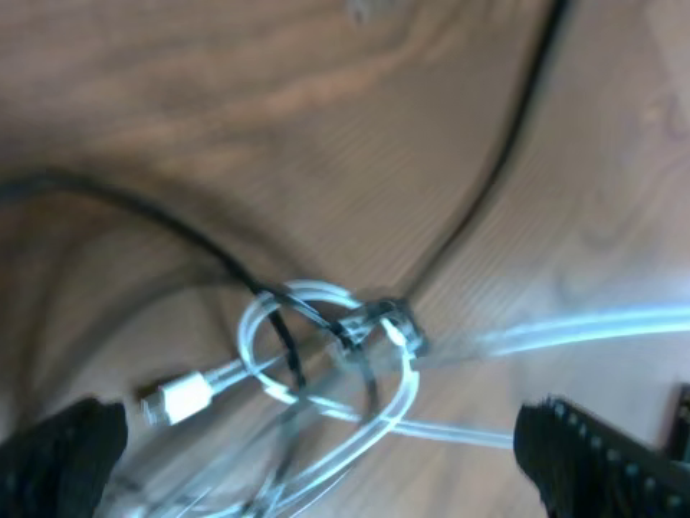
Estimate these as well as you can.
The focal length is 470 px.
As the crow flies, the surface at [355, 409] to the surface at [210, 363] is 0.077 metres.
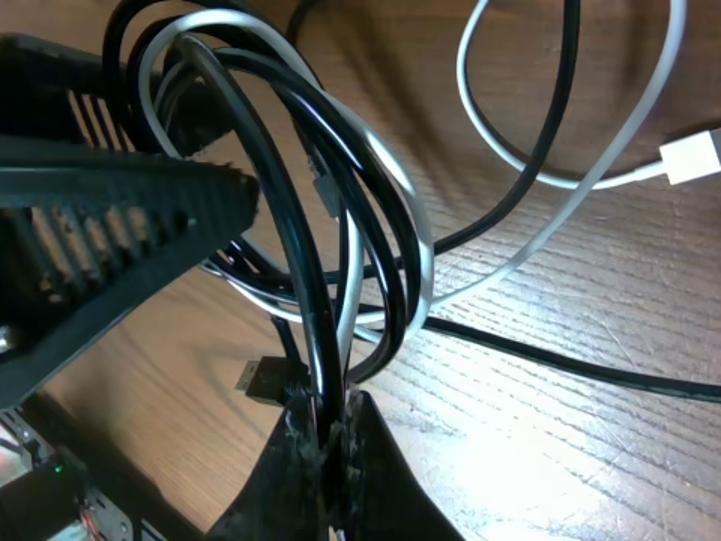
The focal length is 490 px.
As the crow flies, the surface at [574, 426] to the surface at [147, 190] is 0.189 metres.
